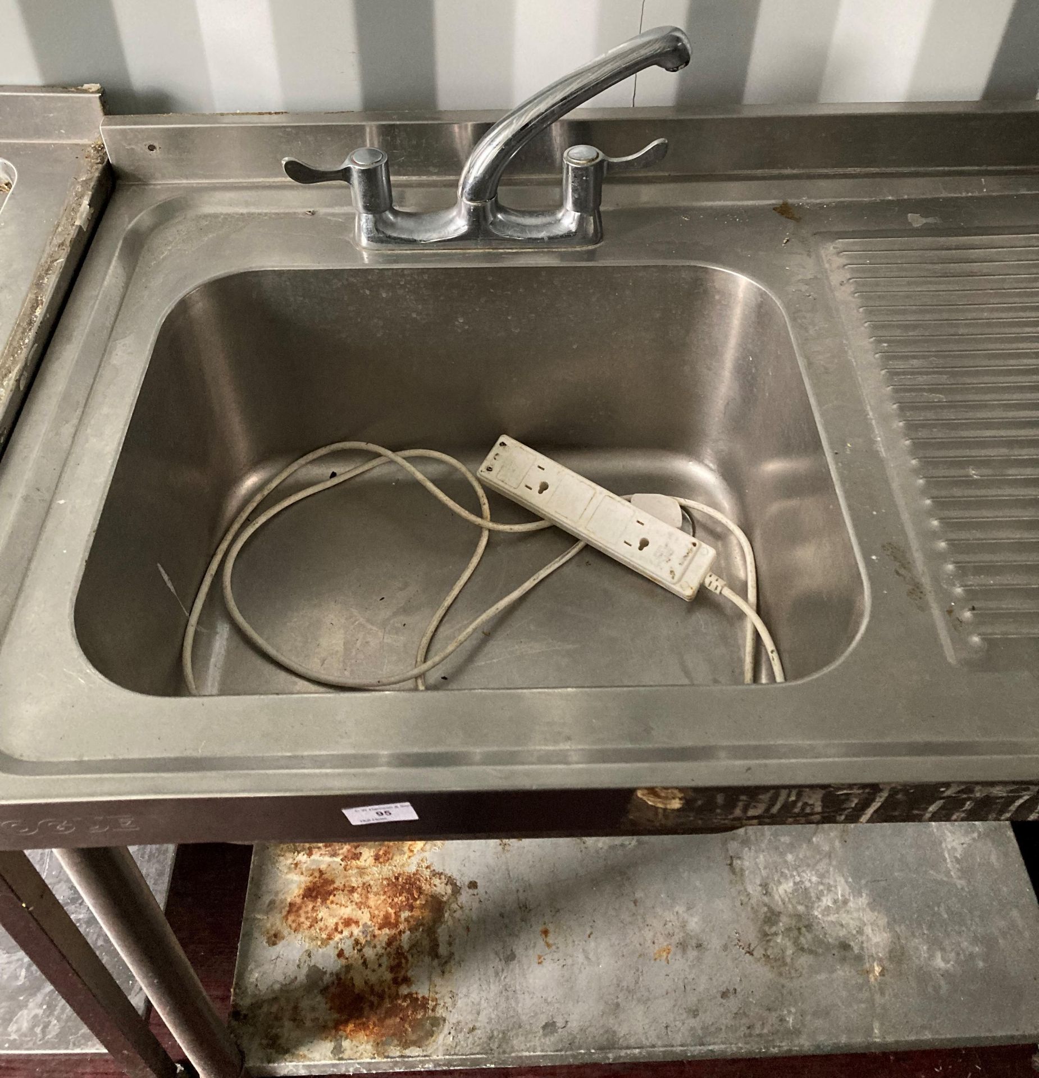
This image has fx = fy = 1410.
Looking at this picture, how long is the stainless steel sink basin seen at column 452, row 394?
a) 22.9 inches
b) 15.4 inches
a) 22.9 inches
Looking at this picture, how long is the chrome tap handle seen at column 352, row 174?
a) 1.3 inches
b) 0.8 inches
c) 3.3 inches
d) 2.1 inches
c) 3.3 inches
